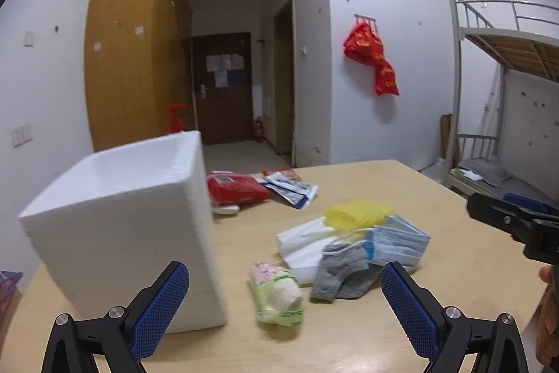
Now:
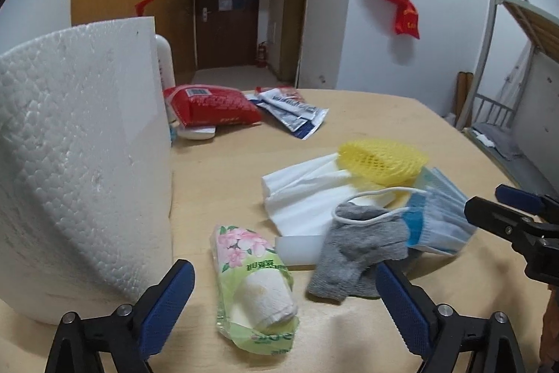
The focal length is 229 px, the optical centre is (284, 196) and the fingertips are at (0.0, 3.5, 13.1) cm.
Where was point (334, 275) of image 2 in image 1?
[325, 284]
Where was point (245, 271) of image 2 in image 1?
[273, 282]
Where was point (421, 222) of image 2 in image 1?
[372, 246]
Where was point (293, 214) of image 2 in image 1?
[299, 256]
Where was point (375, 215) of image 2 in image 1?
[345, 247]
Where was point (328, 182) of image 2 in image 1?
[319, 235]
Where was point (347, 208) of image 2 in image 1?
[330, 246]
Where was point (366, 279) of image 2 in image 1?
[345, 286]
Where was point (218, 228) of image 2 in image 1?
[253, 264]
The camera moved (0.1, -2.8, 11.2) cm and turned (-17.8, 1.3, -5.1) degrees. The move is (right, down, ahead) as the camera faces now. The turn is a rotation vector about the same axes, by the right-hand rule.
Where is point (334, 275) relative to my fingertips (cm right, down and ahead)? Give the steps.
Same point in image 1: (325, 284)
Lens distortion: small
Without the rotation = (325, 284) rotated by (17.8, -1.3, 5.1) degrees = (313, 212)
Parallax in y = 212 - 275 = -63 px
Pixels from centre = 212 - 196 = 16 px
Depth = (focal length × move down - pixels from centre × move ahead) / parallax = (229 × (-2.8) - 16 × 11.2) / (-63) = (-641.2 - 179.2) / (-63) = -820.4 / (-63) = 13.0 cm
Right of the camera ≈ 3.1 cm
Down from the camera ≈ 4.8 cm
Offset = (right, down, depth) - fingertips = (3.1, 4.8, 13.0) - (0.0, 3.5, 13.1) = (3.1, 1.3, -0.1) cm
Would closing now pinch that exact spot? maybe
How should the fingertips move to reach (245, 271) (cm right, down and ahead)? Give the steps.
Same point in image 1: (273, 282)
Lens distortion: small
Without the rotation = (273, 282) rotated by (17.8, -1.3, 5.1) degrees = (265, 206)
Parallax in y = 206 - 271 = -65 px
Pixels from centre = 206 - 196 = 10 px
Depth = (focal length × move down - pixels from centre × move ahead) / parallax = (229 × (-2.8) - 10 × 11.2) / (-65) = (-641.2 - 112) / (-65) = -753.2 / (-65) = 11.6 cm
Right of the camera ≈ -2.0 cm
Down from the camera ≈ 4.0 cm
Offset = (right, down, depth) - fingertips = (-2.0, 4.0, 11.6) - (0.0, 3.5, 13.1) = (-2.0, 0.5, -1.5) cm
Would closing now pinch that exact spot? maybe
